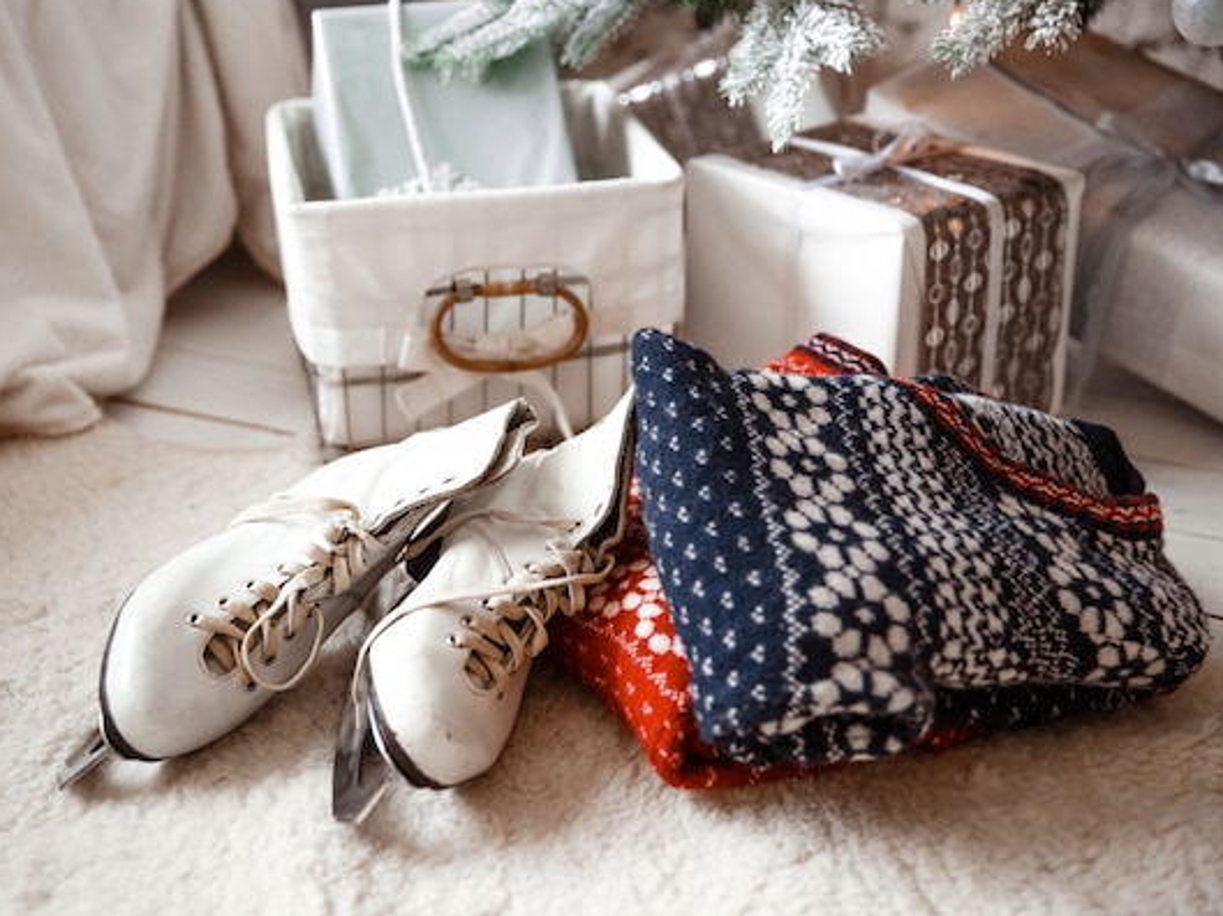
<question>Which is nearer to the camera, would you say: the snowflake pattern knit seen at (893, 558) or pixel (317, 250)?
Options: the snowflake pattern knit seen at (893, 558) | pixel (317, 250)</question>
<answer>the snowflake pattern knit seen at (893, 558)</answer>
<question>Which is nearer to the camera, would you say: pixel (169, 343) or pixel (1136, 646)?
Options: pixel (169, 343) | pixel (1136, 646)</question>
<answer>pixel (1136, 646)</answer>
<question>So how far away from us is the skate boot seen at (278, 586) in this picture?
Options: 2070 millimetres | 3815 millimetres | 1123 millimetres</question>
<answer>1123 millimetres</answer>
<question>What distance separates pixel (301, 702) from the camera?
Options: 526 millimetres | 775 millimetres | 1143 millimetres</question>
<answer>1143 millimetres</answer>
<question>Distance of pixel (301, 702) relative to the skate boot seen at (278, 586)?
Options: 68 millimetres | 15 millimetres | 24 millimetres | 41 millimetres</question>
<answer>68 millimetres</answer>
